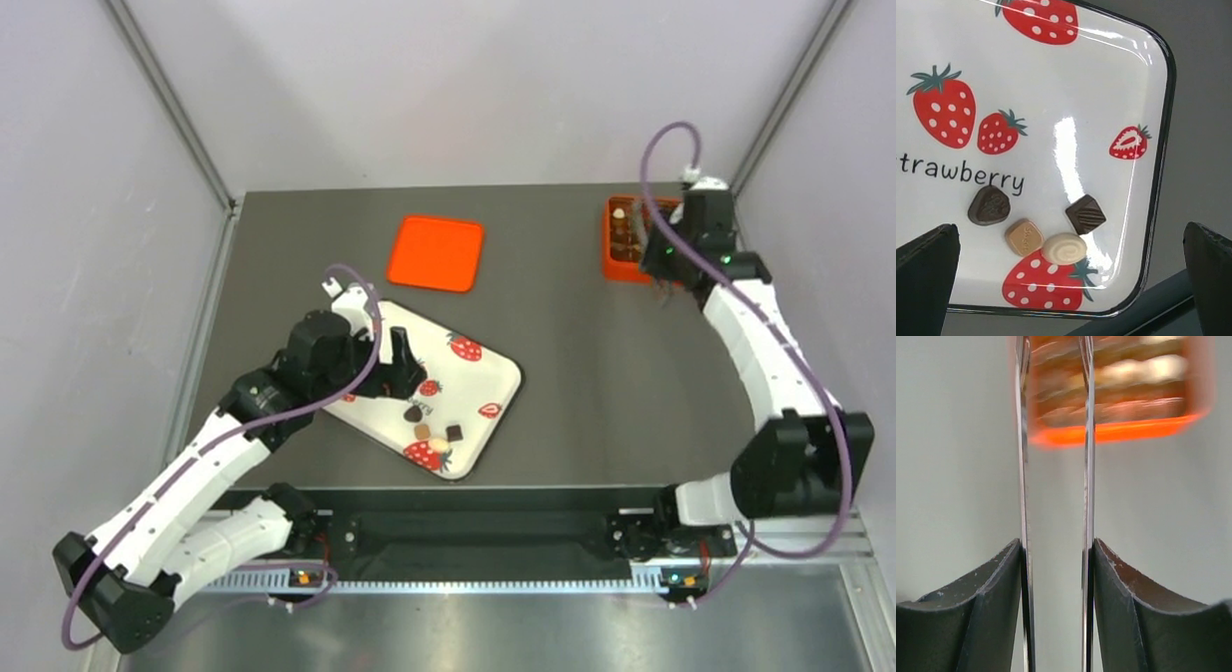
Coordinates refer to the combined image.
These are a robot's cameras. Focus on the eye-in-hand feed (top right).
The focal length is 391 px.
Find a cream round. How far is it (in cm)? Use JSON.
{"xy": [1063, 249], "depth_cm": 32.4}
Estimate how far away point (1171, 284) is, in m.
0.39
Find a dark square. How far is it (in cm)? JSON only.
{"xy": [1087, 213], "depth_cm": 33.6}
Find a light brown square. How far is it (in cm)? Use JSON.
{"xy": [1024, 236], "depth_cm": 31.6}
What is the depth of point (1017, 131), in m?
0.32
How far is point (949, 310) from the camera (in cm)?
29.3
